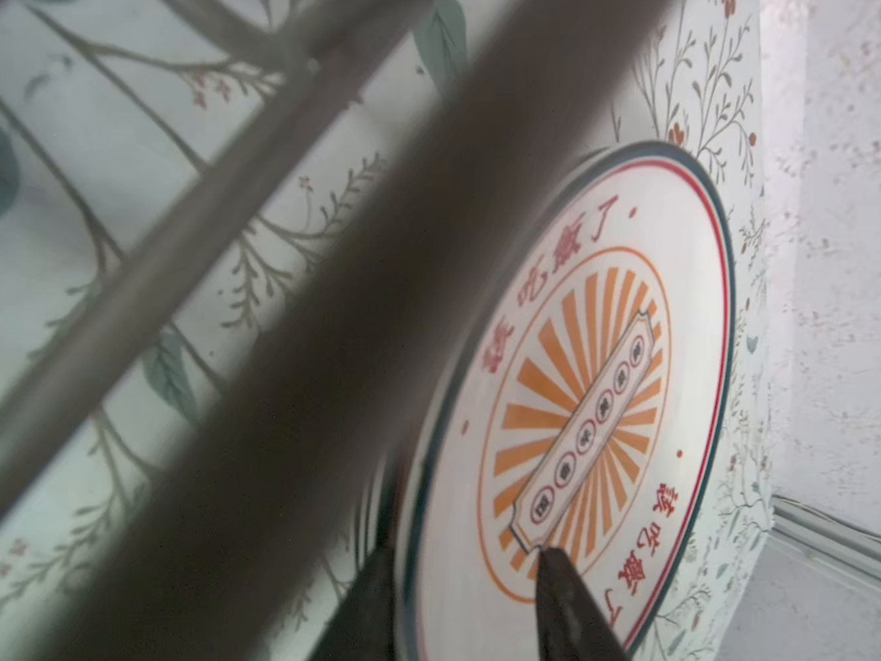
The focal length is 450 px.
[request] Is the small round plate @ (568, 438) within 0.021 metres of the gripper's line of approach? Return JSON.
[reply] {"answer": false}
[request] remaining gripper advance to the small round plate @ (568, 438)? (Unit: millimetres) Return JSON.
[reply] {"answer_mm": 48}
